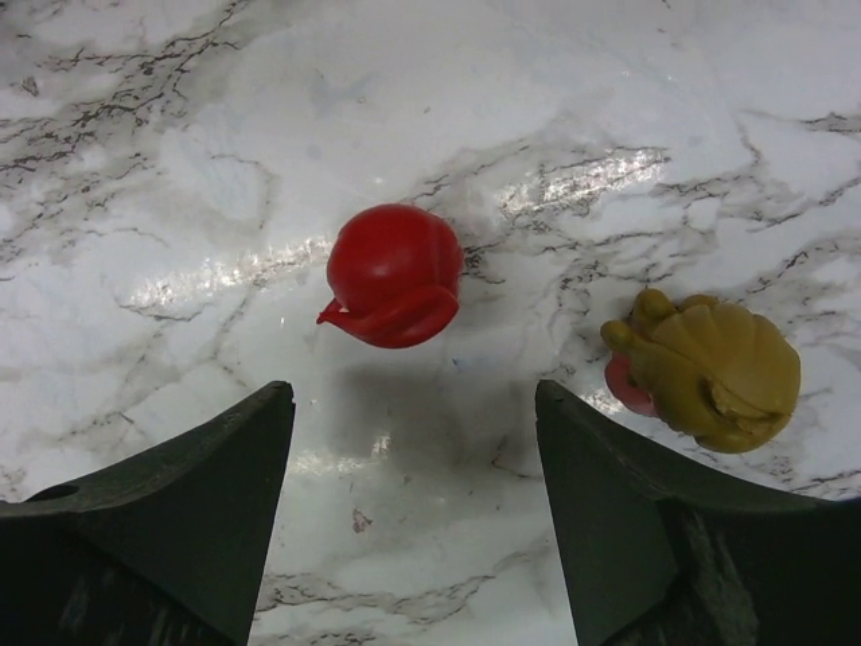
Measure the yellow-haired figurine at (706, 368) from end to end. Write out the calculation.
Actual size: about 4.6 cm
Edge pixels: (612, 321), (791, 411)
Size in pixels = sqrt((791 - 612)^2 + (411 - 321)^2) = 200 px
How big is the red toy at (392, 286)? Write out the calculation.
Actual size: about 3.5 cm
Edge pixels: (382, 346), (407, 207)
Size in pixels = sqrt((407 - 382)^2 + (346 - 207)^2) = 141 px
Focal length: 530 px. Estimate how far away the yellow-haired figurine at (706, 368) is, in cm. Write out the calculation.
Distance from the camera = focal length * actual size / size in pixels = 530 * 4.6 / 200 = 12.2 cm
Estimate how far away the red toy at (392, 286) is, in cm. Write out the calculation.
Distance from the camera = focal length * actual size / size in pixels = 530 * 3.5 / 141 = 13.2 cm
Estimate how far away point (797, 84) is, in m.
0.154
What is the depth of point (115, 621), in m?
0.069
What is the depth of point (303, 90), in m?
0.167
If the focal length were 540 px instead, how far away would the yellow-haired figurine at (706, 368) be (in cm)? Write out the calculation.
Distance from the camera = focal length * actual size / size in pixels = 540 * 4.6 / 200 = 12.4 cm
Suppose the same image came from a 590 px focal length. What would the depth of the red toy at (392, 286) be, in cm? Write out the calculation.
Distance from the camera = focal length * actual size / size in pixels = 590 * 3.5 / 141 = 14.6 cm
